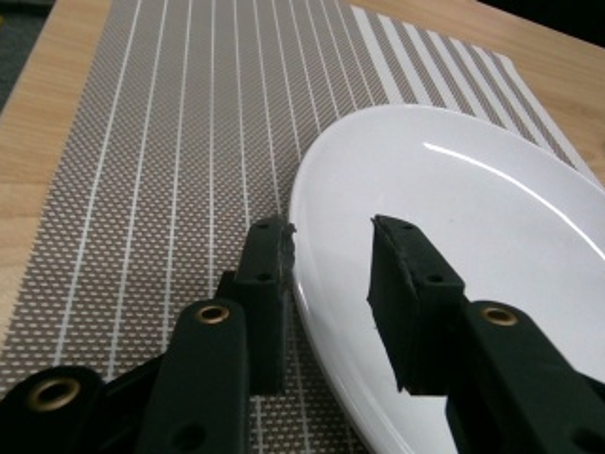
- How much farther into the scene does the spot at pixel (265, 38) lie than the spot at pixel (235, 154)?
Options: 6.5 centimeters | 3.6 centimeters
- 6.5 centimeters
- Could you check if the spot at pixel (61, 93) is closer to the camera than 20 centimeters?
Options: No | Yes
- Yes
- Need to know how much deeper the spot at pixel (4, 201) is than the spot at pixel (520, 313).
Options: 5.2 centimeters | 13.8 centimeters | 8.5 centimeters
- 5.2 centimeters
- Quick one: depth of the spot at pixel (55, 84)?
Options: 29.5 centimeters | 15.5 centimeters | 8.1 centimeters
- 15.5 centimeters
